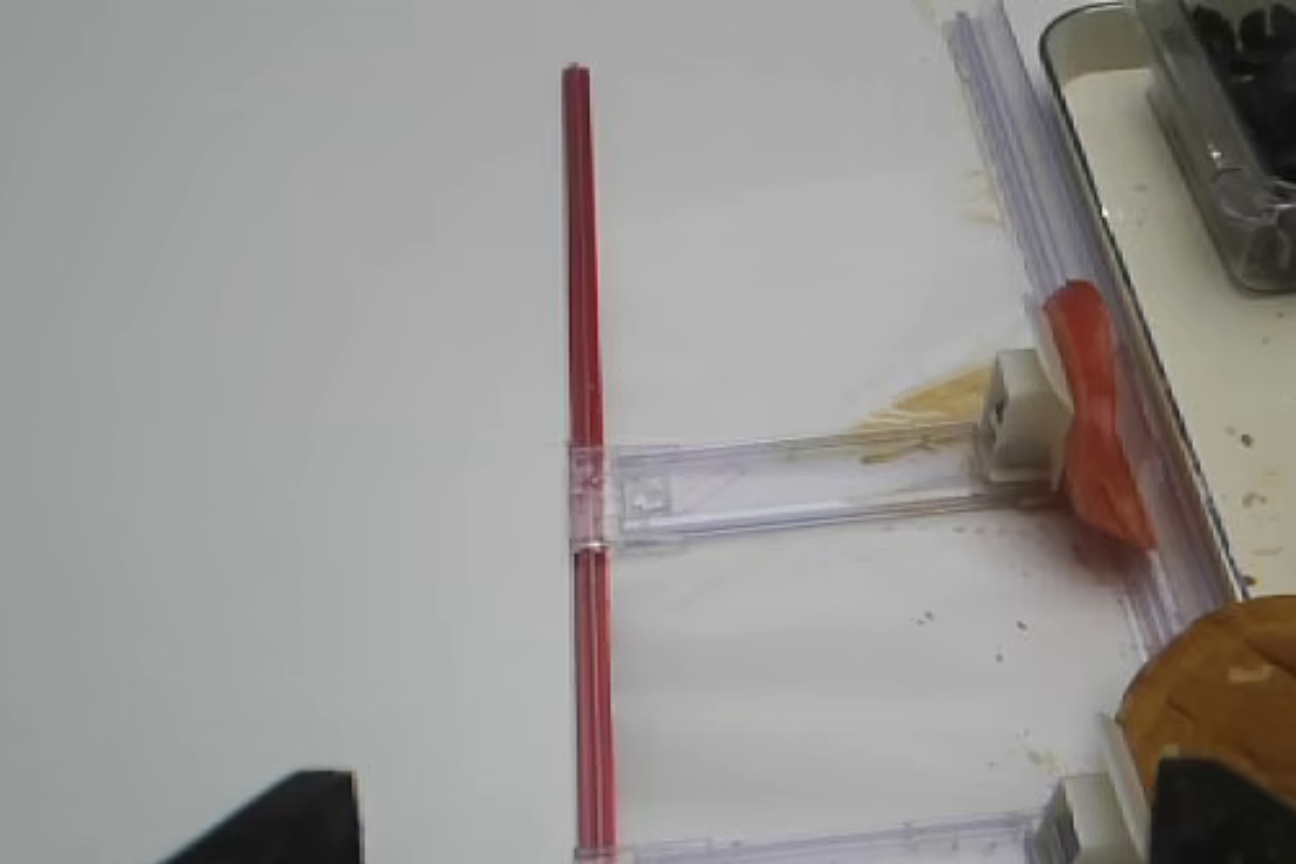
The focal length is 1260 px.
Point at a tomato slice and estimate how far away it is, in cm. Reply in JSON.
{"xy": [1103, 492], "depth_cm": 36.2}
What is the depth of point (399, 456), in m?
0.42
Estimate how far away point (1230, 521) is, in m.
0.39
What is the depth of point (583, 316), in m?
0.45
